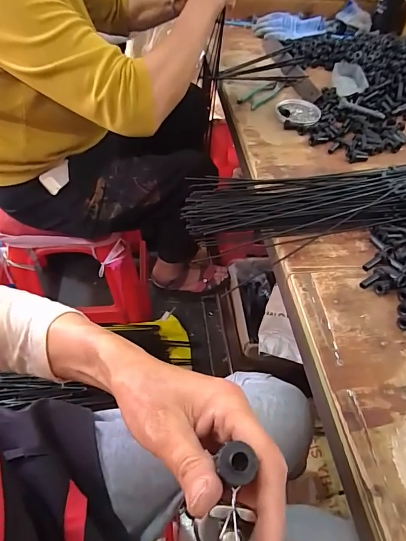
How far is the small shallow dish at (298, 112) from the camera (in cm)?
75.3
